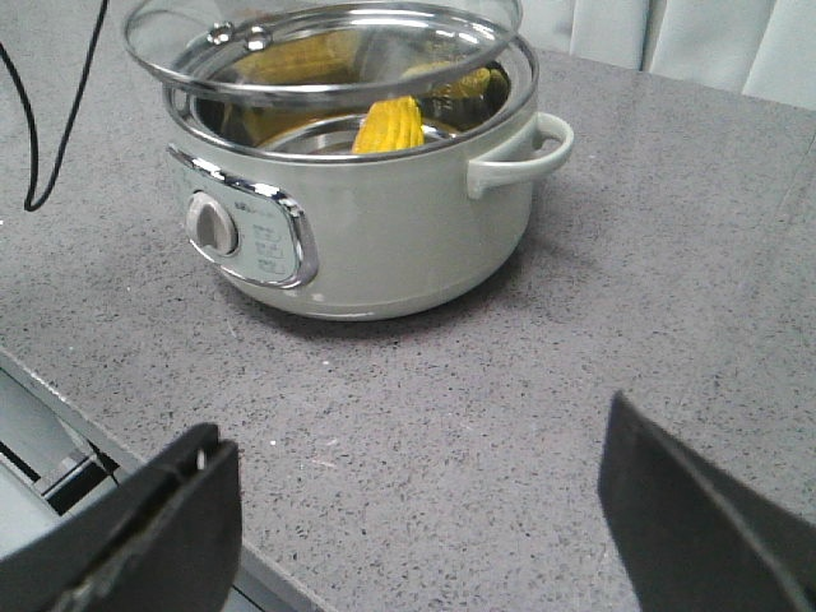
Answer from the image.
Horizontally, the pot at (324, 230) is offset from the gripper to the left.
The arm brings its fingertips to the corn at (392, 124) by translating the gripper 1.4 cm left, 2.6 cm up and 35.6 cm forward.
For the fingertips to be even with the pot at (324, 230), the arm must advance 23.8 cm.
